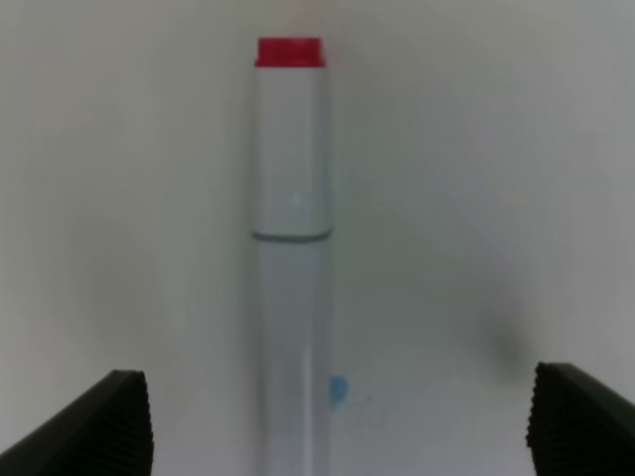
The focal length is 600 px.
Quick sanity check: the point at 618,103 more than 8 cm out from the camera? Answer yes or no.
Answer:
Yes
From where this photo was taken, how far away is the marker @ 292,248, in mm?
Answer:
Roughly 124 mm.
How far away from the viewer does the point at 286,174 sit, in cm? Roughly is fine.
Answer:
Depth: 12 cm.
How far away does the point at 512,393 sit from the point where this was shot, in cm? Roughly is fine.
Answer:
13 cm, roughly.
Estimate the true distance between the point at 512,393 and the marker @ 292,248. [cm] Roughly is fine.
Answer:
The distance is about 6 cm.
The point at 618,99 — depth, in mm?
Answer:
Looks like 113 mm.
